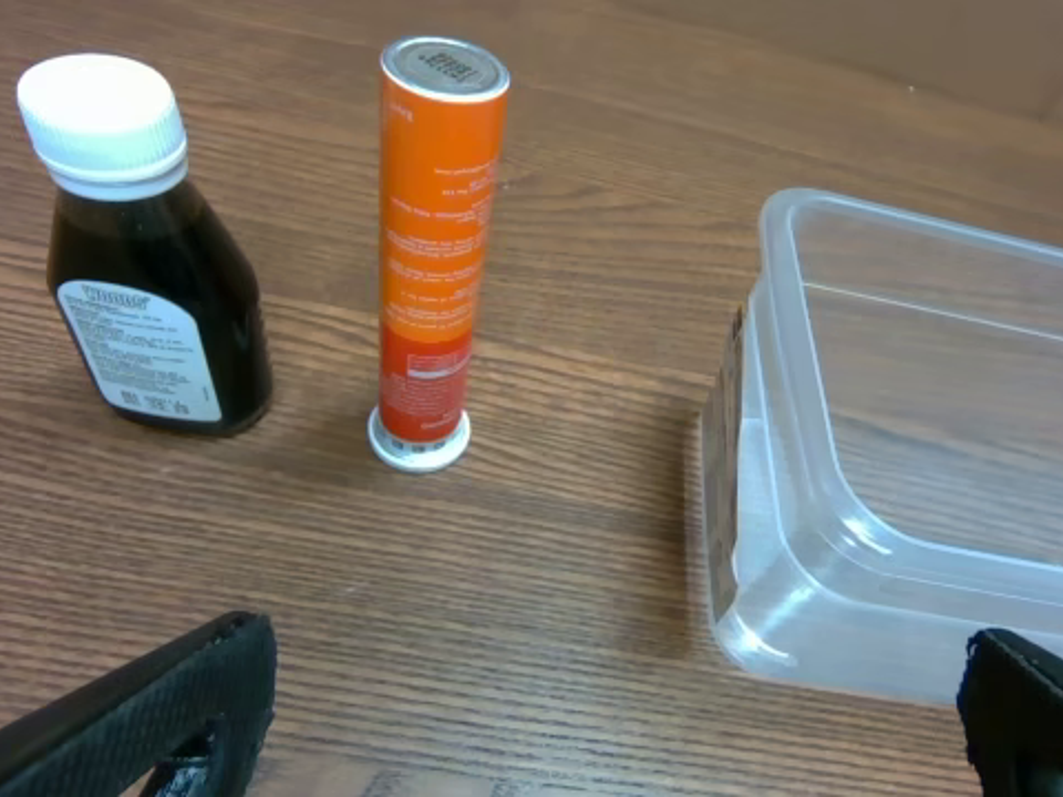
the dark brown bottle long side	11.0 cm
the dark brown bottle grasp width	4.6 cm
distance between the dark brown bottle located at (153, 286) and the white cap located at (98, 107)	4.5 cm
